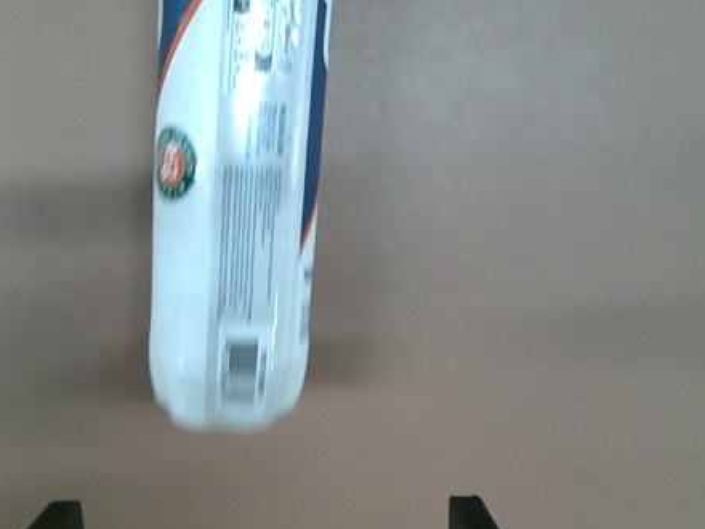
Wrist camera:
Input: How far away does the surface at column 353, row 230 sit from the point where this was shot? Answer in meters.
Output: 0.327 metres
Input: How far away does the surface at column 702, row 270 sit from the point where this was shot? Answer in meters.
Output: 0.346 metres
Input: How far away does the can at column 233, row 169 sit from the point where this was shot? Answer in meters.
Output: 0.241 metres
